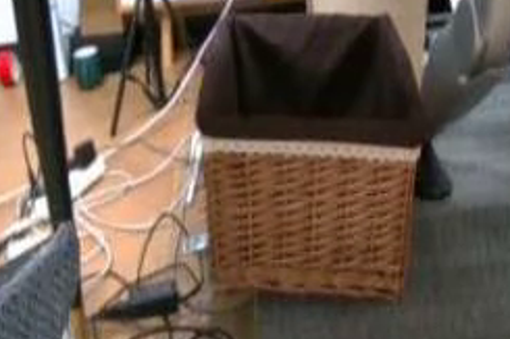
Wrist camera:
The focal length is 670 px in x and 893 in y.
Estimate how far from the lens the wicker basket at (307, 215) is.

The depth is 96.6 centimetres.

